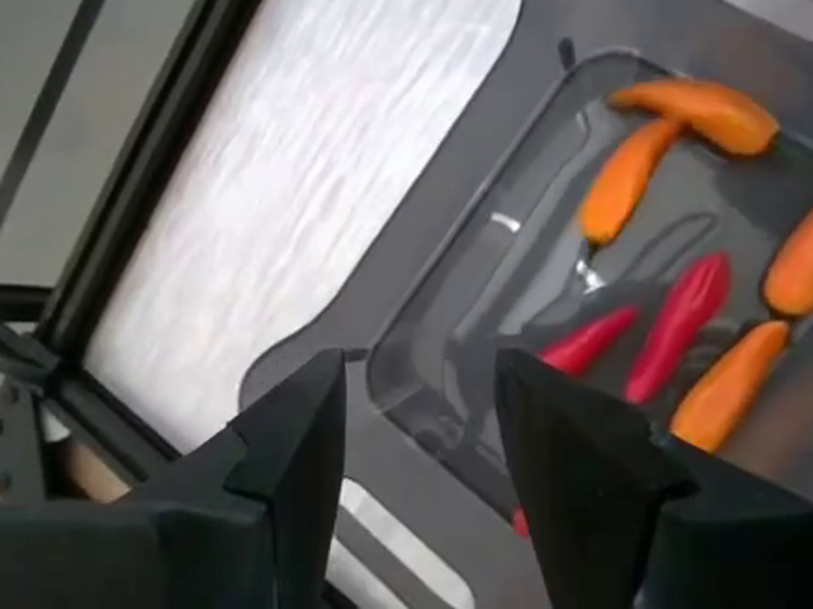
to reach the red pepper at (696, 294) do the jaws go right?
Yes.
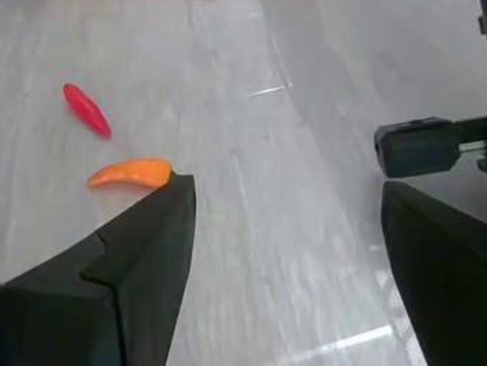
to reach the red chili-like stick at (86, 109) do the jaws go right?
No.
